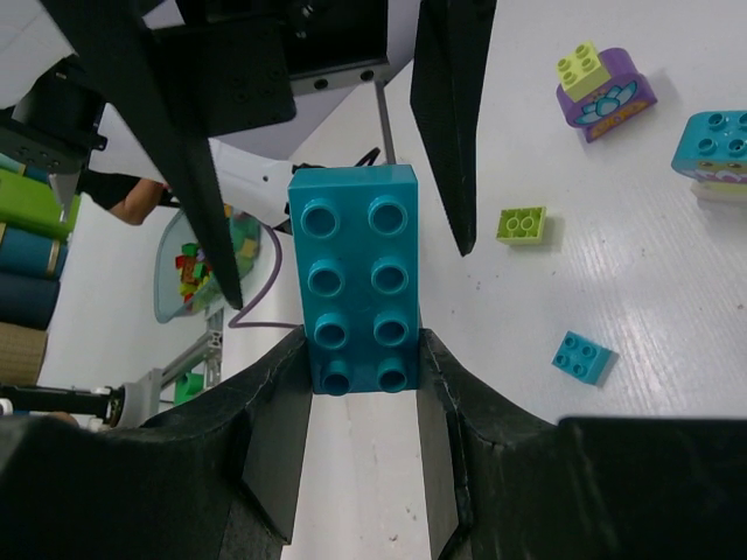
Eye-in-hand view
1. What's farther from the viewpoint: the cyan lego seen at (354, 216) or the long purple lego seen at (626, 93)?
The long purple lego is the farther one.
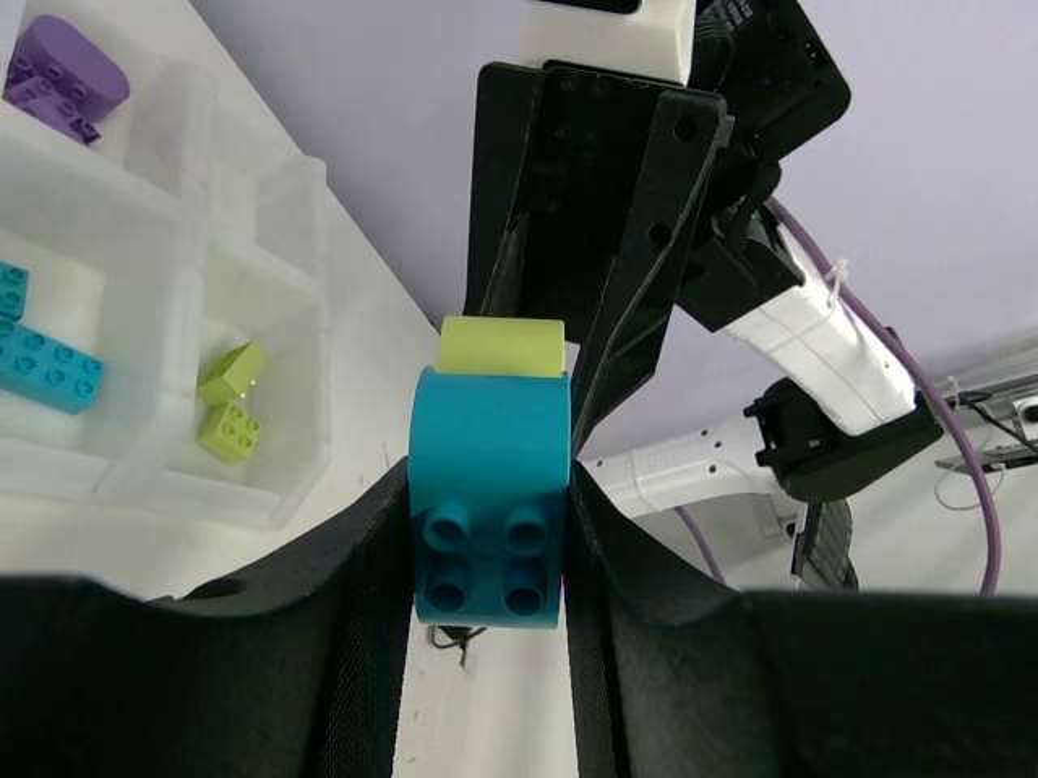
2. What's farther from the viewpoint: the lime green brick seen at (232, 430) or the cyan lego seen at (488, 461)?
The lime green brick is the farther one.
